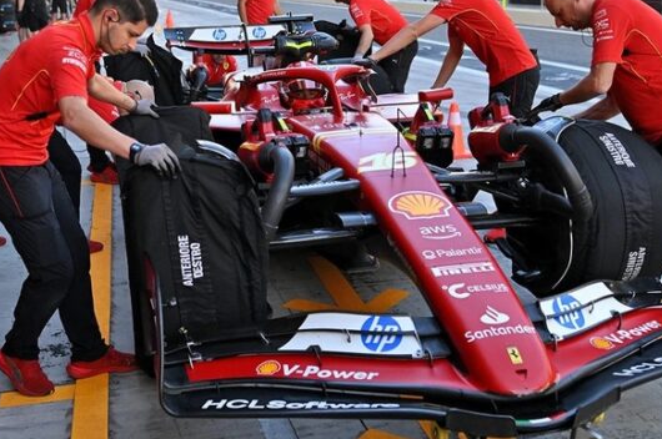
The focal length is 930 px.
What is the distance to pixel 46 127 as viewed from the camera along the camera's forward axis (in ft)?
13.6

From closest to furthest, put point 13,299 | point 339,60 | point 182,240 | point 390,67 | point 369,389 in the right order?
point 369,389 < point 182,240 < point 13,299 < point 339,60 < point 390,67

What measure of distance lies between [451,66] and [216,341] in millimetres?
3772

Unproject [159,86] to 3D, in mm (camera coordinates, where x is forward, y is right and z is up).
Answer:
(7995, -1487, 1153)

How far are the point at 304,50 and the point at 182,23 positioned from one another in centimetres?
2517

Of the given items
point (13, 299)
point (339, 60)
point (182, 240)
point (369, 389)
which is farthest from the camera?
point (339, 60)

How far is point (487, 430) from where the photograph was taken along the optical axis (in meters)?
3.00

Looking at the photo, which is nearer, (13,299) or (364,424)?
(364,424)

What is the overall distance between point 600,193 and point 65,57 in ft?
7.94

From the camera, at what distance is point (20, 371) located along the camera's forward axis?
432cm

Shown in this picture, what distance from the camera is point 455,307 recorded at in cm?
355

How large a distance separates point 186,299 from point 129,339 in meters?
1.30

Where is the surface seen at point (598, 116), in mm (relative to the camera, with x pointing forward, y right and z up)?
(5163, 1498, 577)

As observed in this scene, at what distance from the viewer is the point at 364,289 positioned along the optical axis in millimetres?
5576

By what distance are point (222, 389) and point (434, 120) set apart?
10.5 feet

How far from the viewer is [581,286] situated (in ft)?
12.6

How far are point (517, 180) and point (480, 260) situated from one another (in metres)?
1.03

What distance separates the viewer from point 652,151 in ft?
14.6

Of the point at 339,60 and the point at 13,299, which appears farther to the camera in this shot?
the point at 339,60

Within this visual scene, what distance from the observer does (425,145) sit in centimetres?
524

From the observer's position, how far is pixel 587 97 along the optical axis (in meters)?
4.72

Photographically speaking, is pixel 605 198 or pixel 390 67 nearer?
pixel 605 198

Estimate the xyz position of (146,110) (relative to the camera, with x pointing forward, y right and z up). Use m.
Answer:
(4.30, -0.86, 0.51)
